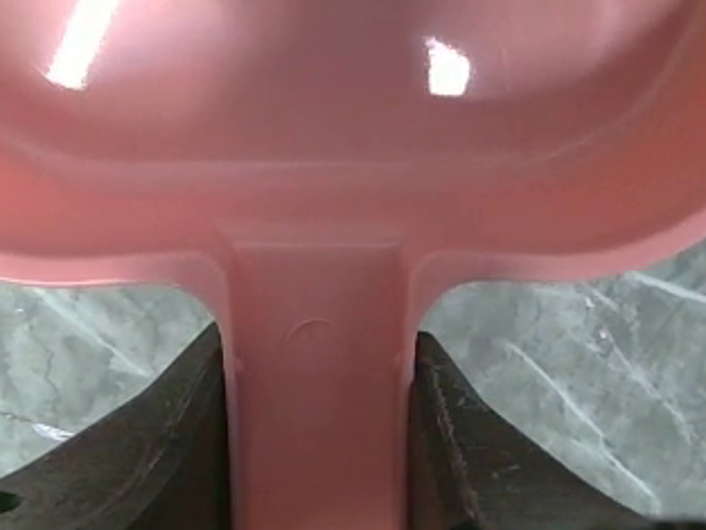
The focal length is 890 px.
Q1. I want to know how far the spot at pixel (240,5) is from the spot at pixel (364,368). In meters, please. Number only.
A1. 0.059

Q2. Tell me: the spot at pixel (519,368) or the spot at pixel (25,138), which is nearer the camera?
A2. spot at pixel (25,138)

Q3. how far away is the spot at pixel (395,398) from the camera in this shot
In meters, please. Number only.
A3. 0.121

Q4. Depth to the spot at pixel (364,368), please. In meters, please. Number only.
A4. 0.120

